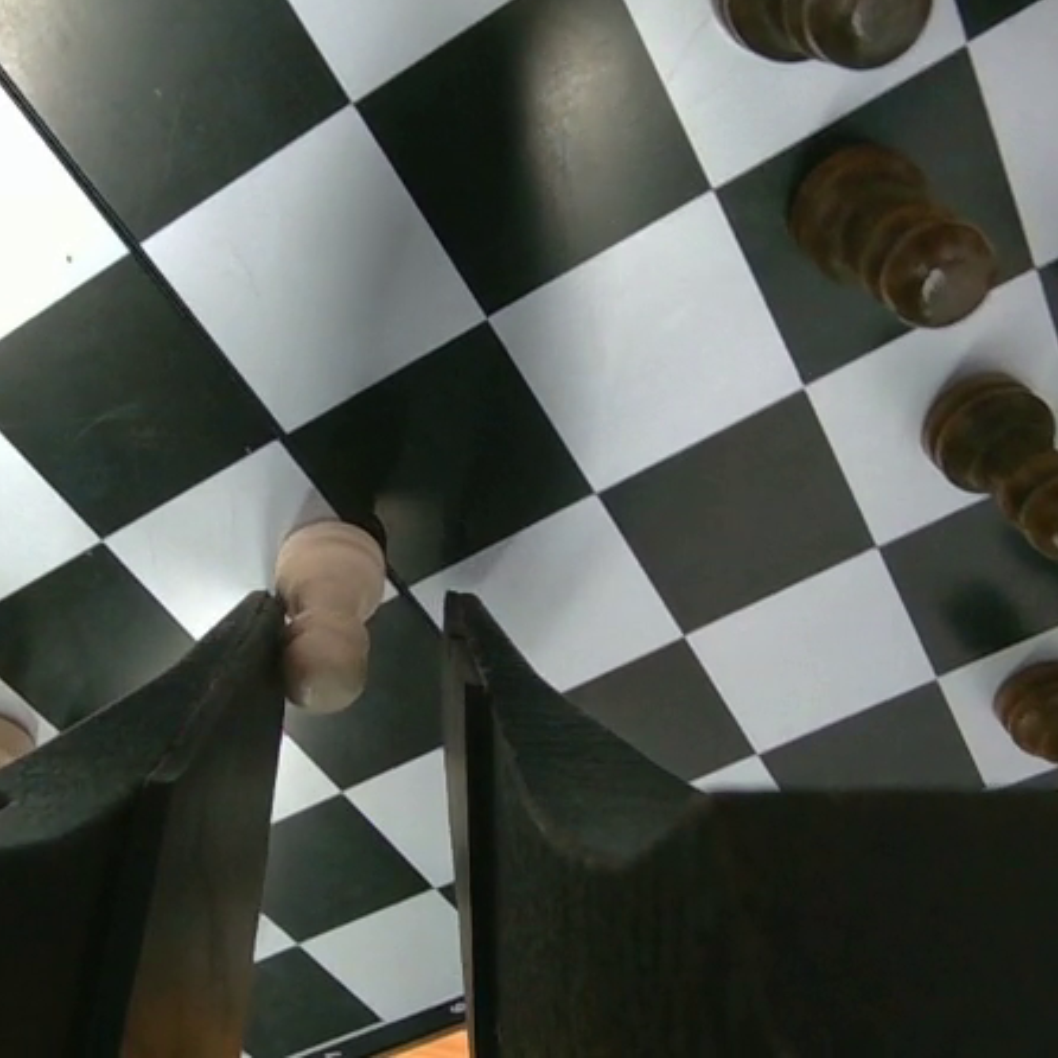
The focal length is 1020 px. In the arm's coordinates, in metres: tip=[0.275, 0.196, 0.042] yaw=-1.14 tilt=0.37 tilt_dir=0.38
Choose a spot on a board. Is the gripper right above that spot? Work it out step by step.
Board: pixel (96, 245)
Where the gripper would land: (362, 616)
Error right in the picture: about -0.032 m
Error up in the picture: about 0.053 m
Picture right, in the arm's axes = (cos(yaw), sin(yaw)) = (cos(-1.14), sin(-1.14)) = (0.418, -0.909)
Picture up, in the arm's axes = (-sin(yaw), cos(yaw)) = (0.909, 0.418)
Move = error right * picture right + error up * picture up = -0.032 * (0.418, -0.909) + 0.053 * (0.909, 0.418) = (0.035, 0.051) m
Goal = tip + move = (0.275, 0.196) + (0.035, 0.051) = (0.310, 0.247) m
Distance to move = sqrt(0.035^2 + 0.051^2) = 0.062 m
Lined up (within 0.02 m)? 0.062 >= 0.02, so no
